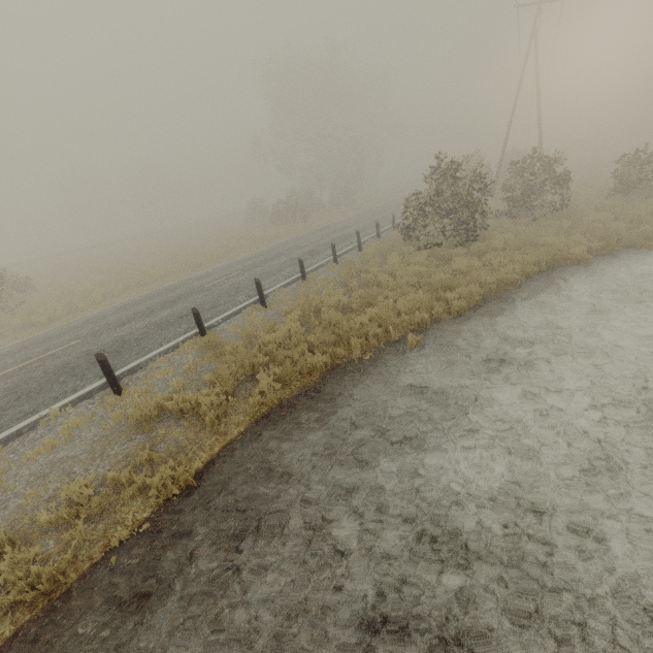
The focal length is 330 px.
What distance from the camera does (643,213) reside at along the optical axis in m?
13.1

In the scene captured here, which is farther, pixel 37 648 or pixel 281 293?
pixel 281 293

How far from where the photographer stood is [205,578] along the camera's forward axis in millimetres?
3821

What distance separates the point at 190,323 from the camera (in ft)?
34.9

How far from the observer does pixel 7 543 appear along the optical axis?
4.29 meters

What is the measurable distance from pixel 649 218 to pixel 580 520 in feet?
45.1

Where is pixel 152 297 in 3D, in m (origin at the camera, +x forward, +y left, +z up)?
(14.43, 7.63, 1.27)

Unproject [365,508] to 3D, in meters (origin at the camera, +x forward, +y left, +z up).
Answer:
(4.33, -0.51, -2.37)

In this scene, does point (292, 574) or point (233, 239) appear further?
point (233, 239)

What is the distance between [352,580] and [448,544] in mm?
1163

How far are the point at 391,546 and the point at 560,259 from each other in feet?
36.9

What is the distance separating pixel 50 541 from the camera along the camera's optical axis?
14.4 ft

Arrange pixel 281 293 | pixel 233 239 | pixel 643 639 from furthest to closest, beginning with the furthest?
pixel 233 239
pixel 281 293
pixel 643 639

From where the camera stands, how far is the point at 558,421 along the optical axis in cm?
517

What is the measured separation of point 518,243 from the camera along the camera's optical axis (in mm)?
12559

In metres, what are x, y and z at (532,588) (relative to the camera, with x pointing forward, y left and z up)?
(3.30, -2.05, -2.61)

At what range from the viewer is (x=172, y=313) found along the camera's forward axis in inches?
462

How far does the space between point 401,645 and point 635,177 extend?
73.7ft

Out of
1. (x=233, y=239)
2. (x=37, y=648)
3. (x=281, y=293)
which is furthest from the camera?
(x=233, y=239)

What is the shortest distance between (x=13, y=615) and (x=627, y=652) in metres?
6.14

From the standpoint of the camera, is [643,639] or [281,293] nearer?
[643,639]

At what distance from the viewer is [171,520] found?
4565 millimetres
